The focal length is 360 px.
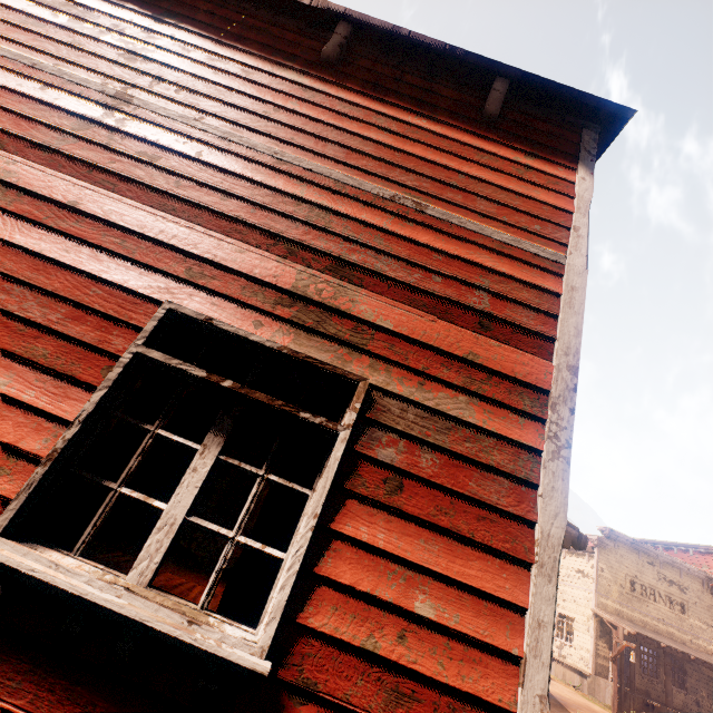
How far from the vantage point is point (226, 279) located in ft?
8.10

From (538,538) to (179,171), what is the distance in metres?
3.56

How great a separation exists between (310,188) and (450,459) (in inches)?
92.8

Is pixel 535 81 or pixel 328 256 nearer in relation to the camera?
pixel 328 256

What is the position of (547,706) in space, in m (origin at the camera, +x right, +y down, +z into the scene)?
(0.90, 1.65, 1.68)

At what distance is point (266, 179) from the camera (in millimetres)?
2910

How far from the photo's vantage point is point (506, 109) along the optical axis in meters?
3.82

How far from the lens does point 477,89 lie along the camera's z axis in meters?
3.85

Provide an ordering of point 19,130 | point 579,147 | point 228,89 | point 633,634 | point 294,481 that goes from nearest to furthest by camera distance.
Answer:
point 294,481 < point 19,130 < point 228,89 < point 579,147 < point 633,634

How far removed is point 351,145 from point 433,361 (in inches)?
85.9

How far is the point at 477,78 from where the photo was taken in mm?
3850

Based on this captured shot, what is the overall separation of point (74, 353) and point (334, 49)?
381cm

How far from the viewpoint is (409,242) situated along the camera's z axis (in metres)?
2.84

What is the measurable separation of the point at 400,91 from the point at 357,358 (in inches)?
121

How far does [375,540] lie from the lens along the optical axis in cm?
189

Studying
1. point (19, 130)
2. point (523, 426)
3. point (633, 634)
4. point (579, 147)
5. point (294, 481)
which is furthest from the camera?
point (633, 634)

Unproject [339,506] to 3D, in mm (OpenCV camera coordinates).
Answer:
(-94, 819, 1949)

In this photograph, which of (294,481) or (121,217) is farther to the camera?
(121,217)

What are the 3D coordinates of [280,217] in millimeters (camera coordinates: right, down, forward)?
(-594, -1079, 2773)

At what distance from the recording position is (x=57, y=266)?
2346 millimetres

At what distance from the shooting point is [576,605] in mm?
21906

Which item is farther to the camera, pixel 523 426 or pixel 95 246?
pixel 95 246

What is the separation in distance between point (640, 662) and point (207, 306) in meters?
30.8
